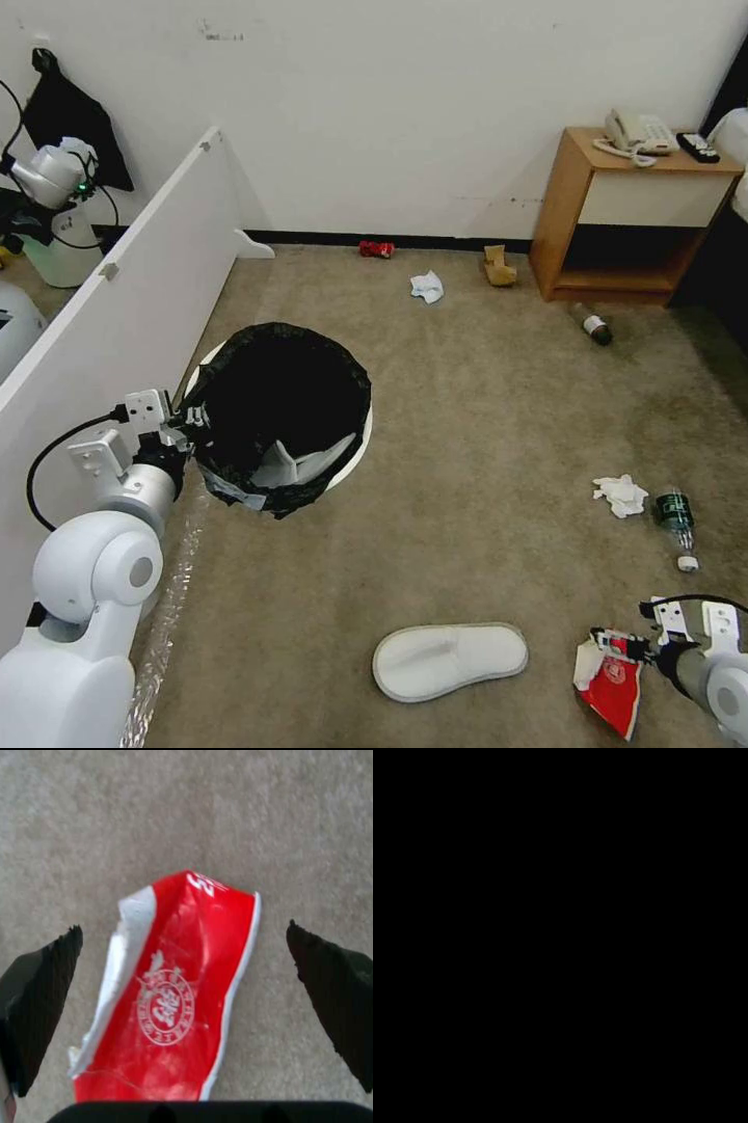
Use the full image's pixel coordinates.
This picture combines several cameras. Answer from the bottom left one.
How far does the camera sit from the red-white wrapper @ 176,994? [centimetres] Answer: Depth: 17.2 cm.
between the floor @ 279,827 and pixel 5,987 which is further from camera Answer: The floor @ 279,827, it's more distant.
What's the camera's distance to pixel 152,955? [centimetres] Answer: It's roughly 16.9 cm from the lens.
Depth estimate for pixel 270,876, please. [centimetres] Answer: Close to 20.4 cm.
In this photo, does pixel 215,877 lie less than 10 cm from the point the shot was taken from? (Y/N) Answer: N
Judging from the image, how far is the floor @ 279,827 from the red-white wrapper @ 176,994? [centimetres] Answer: ~12.8 cm
